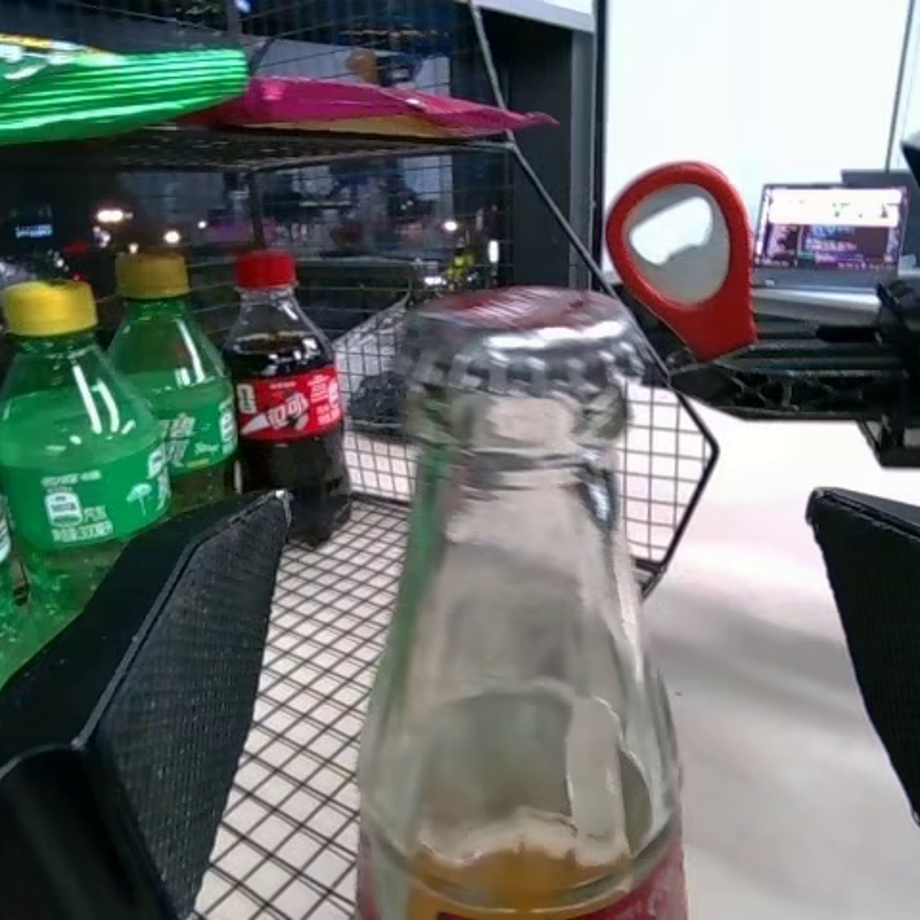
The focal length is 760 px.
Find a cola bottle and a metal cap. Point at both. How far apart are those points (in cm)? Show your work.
Cola bottle: pixel (280, 359), depth ≈ 41.2 cm
Metal cap: pixel (510, 340), depth ≈ 9.2 cm
Offset in the image plane ≈ 12.2 cm
Depth offset = 41.2 - 9.2 = 32.0 cm
Distance = √(offset in the image plane² + depth offset²) = √(12.2² + 32.0²) = 34.2 cm
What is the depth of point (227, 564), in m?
0.082
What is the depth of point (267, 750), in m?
0.286
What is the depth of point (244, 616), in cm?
8.7
